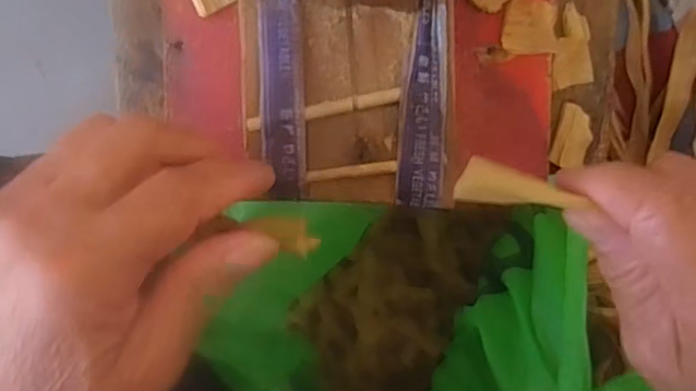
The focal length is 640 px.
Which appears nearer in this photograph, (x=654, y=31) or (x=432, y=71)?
(x=432, y=71)

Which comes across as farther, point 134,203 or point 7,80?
point 7,80

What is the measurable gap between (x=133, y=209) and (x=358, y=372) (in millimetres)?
390

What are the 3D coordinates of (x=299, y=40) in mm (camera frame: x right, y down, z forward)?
(-20, -63, 258)

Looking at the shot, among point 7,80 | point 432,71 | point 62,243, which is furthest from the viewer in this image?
point 7,80

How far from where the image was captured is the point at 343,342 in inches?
21.95

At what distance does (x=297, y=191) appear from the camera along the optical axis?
264 mm

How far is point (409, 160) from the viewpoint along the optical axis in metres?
0.25

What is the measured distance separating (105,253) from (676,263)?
0.554ft

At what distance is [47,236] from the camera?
19.0 centimetres

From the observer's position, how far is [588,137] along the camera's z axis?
27.7 centimetres

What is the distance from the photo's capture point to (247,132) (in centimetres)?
26.4

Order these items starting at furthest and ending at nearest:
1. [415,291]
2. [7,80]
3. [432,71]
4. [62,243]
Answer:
[7,80] > [415,291] > [432,71] > [62,243]

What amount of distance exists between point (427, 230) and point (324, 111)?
316mm

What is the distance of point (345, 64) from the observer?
0.26 meters

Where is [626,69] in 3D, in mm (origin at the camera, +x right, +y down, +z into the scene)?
(266, -120, 608)

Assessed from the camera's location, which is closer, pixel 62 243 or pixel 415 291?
pixel 62 243

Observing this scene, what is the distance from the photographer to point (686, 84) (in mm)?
585

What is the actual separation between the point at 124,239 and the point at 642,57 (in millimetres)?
543

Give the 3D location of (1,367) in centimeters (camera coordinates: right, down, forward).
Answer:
(-10.7, 5.3, 19.6)

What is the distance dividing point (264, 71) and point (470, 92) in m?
0.09

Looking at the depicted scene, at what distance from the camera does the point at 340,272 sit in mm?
556

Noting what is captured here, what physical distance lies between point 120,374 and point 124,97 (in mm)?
149
